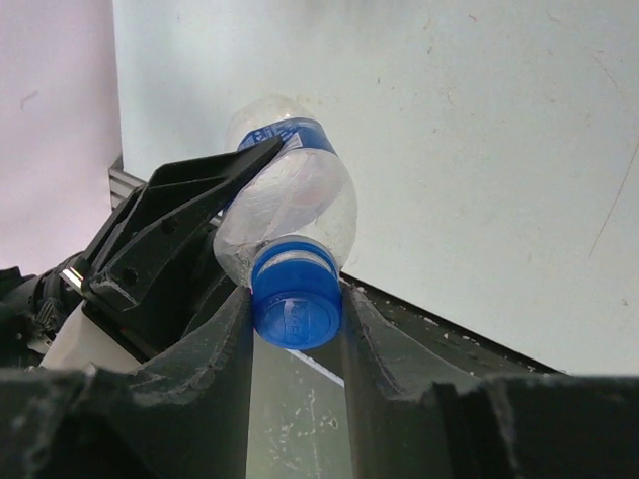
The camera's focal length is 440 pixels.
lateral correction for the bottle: left
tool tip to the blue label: 12.9cm
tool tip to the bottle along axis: 1.5cm
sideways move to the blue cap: left: 0.1cm
